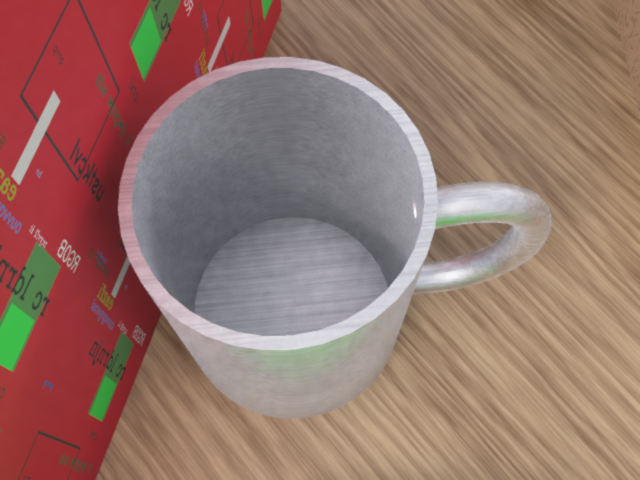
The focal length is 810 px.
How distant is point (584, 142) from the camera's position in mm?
294

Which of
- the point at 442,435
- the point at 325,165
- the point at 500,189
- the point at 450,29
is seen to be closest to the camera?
the point at 500,189

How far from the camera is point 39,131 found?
153 mm

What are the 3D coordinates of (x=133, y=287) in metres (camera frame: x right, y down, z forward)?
(-0.054, 0.014, 0.235)

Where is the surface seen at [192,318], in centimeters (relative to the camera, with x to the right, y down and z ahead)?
(-2.7, 1.7, 17.0)

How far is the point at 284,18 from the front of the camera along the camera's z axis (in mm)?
314

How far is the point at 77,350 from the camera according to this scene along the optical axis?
0.21 meters

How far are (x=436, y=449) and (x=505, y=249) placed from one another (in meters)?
0.07

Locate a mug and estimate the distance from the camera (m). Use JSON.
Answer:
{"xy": [299, 229], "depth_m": 0.278}

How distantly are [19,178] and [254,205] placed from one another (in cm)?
11.8

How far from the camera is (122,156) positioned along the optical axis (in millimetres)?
198

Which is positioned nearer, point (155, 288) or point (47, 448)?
point (155, 288)

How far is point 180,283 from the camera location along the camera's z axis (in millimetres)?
242

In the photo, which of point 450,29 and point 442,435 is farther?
point 450,29

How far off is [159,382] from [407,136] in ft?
0.42

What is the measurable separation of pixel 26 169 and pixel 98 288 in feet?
0.20

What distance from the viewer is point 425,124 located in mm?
297

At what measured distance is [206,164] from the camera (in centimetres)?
22.2
